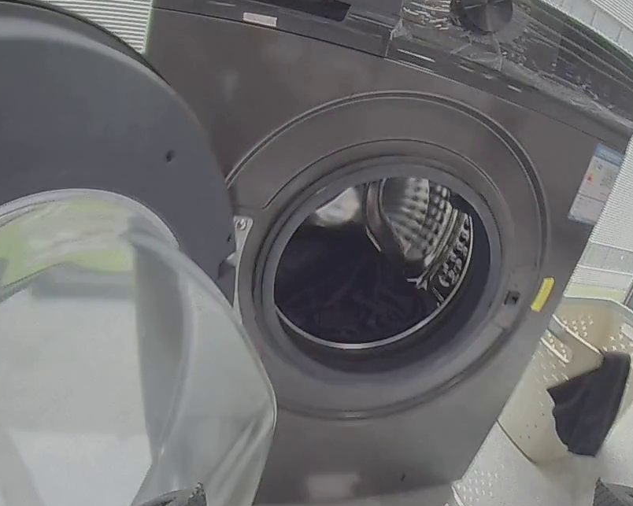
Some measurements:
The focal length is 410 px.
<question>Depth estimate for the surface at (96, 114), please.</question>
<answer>7.4 in or so.</answer>
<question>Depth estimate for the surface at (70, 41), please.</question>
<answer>6.3 in or so.</answer>
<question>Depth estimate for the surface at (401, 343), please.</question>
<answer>24.1 in or so.</answer>
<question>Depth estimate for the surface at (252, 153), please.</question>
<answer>15.6 in or so.</answer>
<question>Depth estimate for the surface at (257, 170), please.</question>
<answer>16.0 in or so.</answer>
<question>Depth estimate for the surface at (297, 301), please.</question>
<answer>26.3 in or so.</answer>
